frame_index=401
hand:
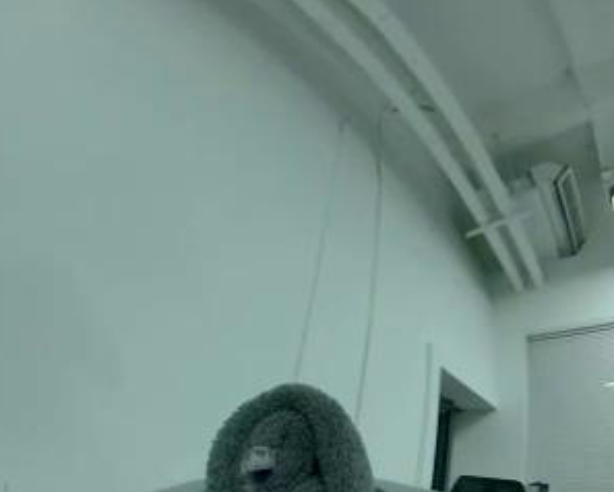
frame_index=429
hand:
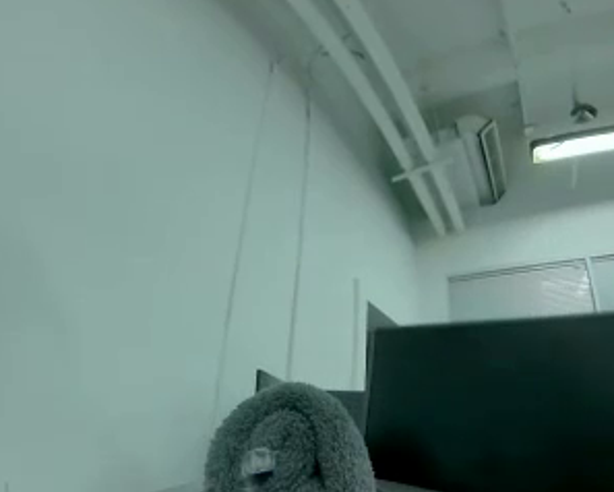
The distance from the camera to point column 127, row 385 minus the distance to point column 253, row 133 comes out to -0.7m.
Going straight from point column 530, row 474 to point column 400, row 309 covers 2.3m.
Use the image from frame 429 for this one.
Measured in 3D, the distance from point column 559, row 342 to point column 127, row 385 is 0.8m.
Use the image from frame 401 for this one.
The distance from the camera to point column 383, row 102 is 2.1m.
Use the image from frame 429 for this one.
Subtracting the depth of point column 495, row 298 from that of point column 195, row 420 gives -1.7m.
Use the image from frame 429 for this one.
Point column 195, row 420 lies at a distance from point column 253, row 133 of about 1.1m.
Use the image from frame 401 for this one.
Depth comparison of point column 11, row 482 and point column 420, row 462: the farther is point column 420, row 462.
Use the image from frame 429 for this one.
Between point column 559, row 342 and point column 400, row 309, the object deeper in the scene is point column 400, row 309.
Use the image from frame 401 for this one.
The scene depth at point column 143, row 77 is 0.9m.
